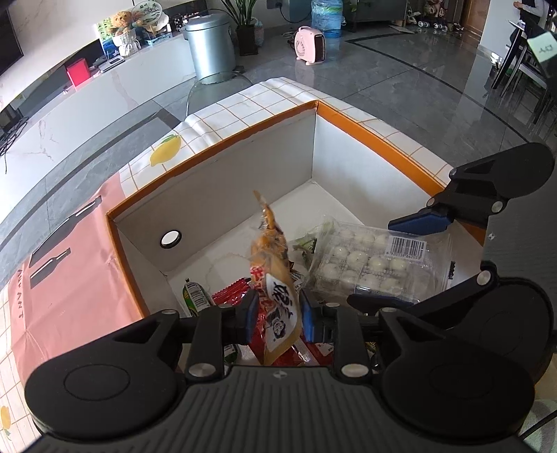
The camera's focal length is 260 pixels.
Tell me how far into the scene the spot at pixel [299, 258] sits, measured from the camera. Reply in plain English. -> Somewhere near 235 millimeters.
What's the straight distance from the pink mat at [70, 272] over to the green-labelled packet at [195, 296]? Reply in plain English. -> My estimate is 200 millimeters.
How far is it from the orange snack pouch at [275, 279] over to the checked tablecloth at [244, 105]? Reply in plain English. -> Roughly 384 millimeters.
From the camera, how far is the pink mat at [70, 272]? Reply in plain English. -> It's 257 millimeters away.
Is the checked tablecloth at [244, 105] more in the foreground than the orange snack pouch at [275, 279]? -> no
Which sits in front relative to the camera, the green-labelled packet at [195, 296] or the metal bin at [209, 45]? Reply in plain English. -> Should be the green-labelled packet.
What is the true 3D distance from the spot at pixel [468, 137] to the metal bin at [209, 45]? Reply in plain English. -> Roughly 1444 millimeters in a straight line.
